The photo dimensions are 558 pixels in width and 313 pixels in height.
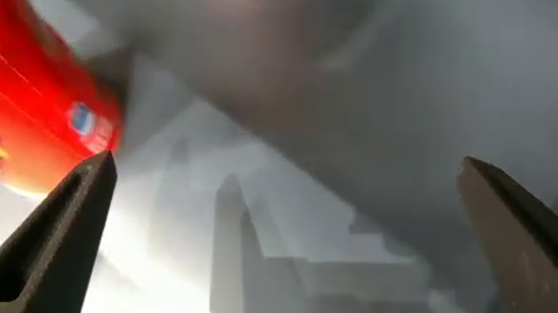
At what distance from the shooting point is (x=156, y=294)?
0.648 feet

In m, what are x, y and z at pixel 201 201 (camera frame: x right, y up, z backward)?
(-0.037, -0.022, -0.211)

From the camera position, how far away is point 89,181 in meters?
0.102

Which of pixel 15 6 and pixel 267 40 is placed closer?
pixel 15 6

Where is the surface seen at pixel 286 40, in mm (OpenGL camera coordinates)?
(3, 61, -239)

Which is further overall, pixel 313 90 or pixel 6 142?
pixel 313 90

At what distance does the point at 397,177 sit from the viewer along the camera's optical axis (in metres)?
0.214

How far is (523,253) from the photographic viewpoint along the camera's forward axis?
0.305 ft

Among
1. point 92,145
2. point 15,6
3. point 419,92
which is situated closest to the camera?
point 15,6

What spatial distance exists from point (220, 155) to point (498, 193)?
139 mm

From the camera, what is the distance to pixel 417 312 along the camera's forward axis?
0.638ft

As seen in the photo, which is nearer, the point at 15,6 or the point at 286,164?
the point at 15,6

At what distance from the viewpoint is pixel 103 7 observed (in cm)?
24.8

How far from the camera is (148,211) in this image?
209 millimetres

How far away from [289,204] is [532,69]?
0.140 meters

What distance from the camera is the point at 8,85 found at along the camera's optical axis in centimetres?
13.1

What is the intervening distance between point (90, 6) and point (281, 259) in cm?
17.4

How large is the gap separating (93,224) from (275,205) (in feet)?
0.375

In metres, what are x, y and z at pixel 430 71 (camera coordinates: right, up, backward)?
(0.075, 0.042, -0.231)

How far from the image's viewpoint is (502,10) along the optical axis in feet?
0.796

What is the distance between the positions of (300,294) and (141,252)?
75mm

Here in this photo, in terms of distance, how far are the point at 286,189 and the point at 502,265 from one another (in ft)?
0.398

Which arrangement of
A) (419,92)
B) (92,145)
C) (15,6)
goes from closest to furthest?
(15,6), (92,145), (419,92)
